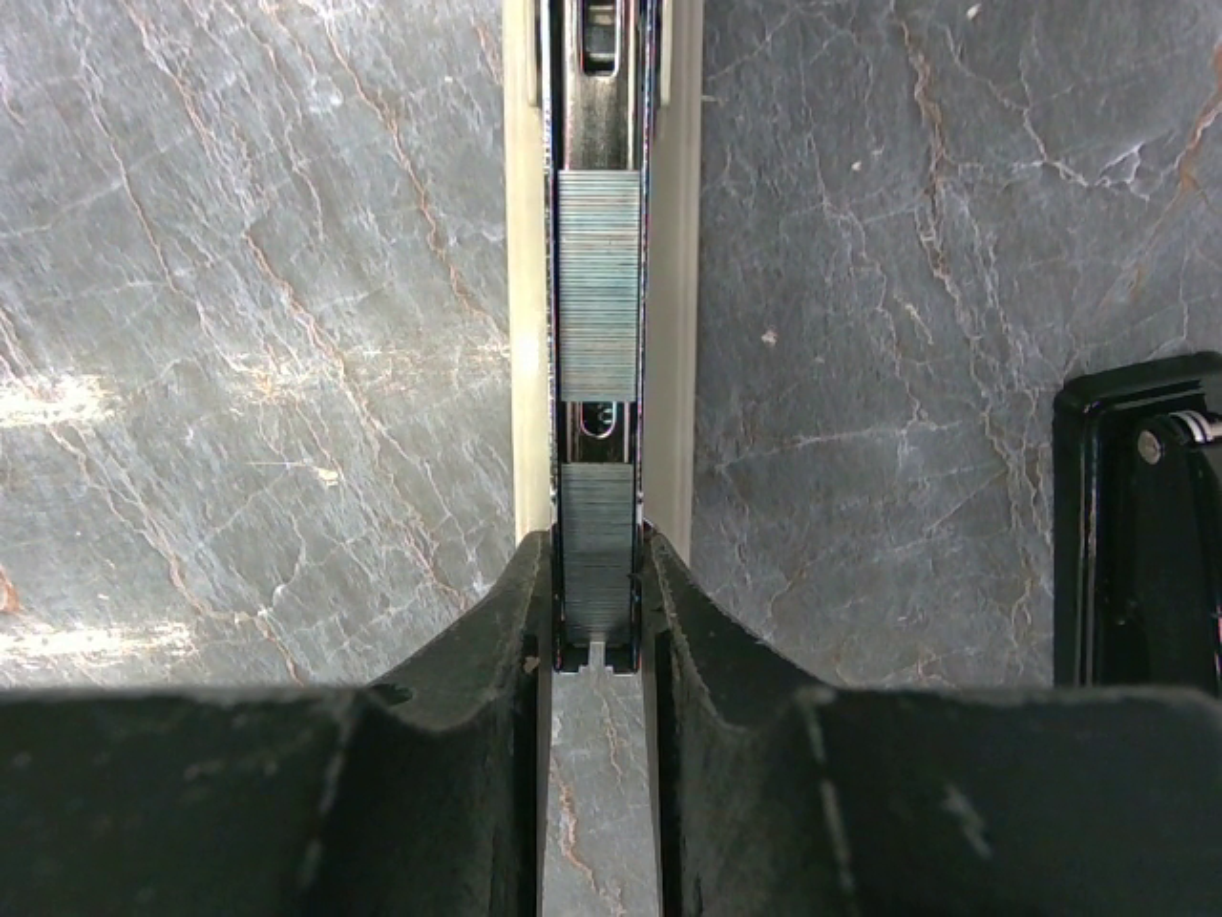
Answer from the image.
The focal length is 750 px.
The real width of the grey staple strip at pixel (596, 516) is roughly 1.2 centimetres.
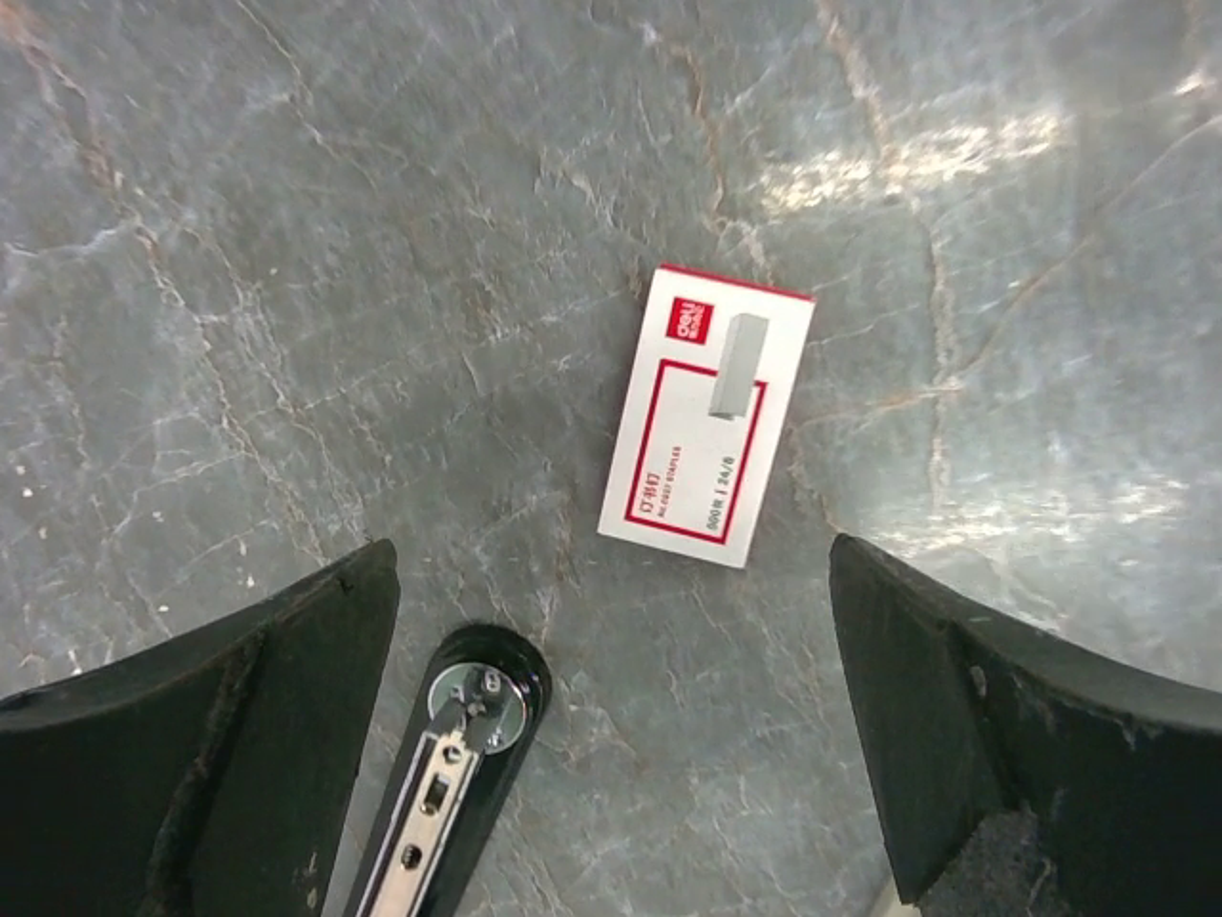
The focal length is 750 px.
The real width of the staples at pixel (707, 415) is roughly 3.9 centimetres.
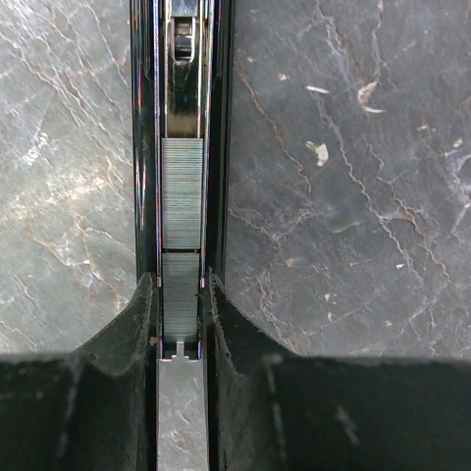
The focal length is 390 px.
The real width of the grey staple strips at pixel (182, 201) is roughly 1.2 centimetres.
